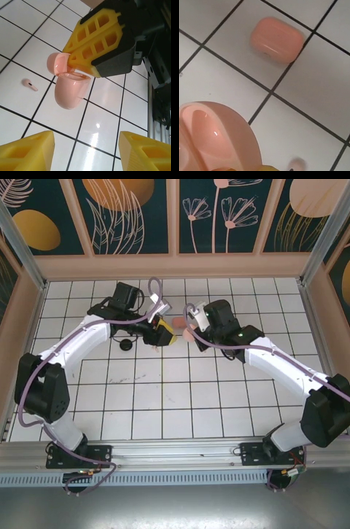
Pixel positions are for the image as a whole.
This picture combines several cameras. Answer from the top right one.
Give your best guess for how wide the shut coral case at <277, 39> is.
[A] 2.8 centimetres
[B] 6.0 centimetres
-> [B] 6.0 centimetres
